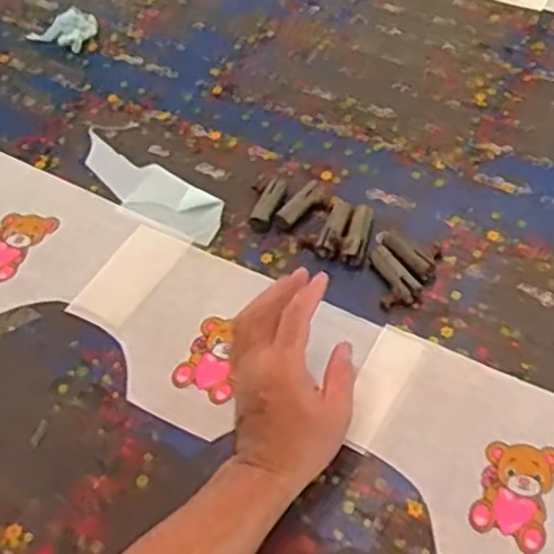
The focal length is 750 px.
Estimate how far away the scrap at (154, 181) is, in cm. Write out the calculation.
Edges: (86, 156), (220, 227)
Physical size ≈ 16.9 cm
Apparent size = √((220 - 86)² + (227 - 156)²) = 152 px
Distance from the camera = focal length · physical size / apparent size = 750 · 16.9 / 152 = 83.4 cm
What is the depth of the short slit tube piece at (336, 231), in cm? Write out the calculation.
Edges: (345, 201), (321, 257)
Physical size ≈ 6.3 cm
Apparent size = √((345 - 321)² + (257 - 201)²) = 61 px
Distance from the camera = focal length · physical size / apparent size = 750 · 6.3 / 61 = 77.5 cm
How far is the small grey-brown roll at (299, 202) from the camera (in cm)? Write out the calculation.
Edges: (278, 225), (320, 183)
Physical size ≈ 6.4 cm
Apparent size = √((320 - 278)² + (225 - 183)²) = 59 px
Distance from the camera = focal length · physical size / apparent size = 750 · 6.4 / 59 = 81.4 cm
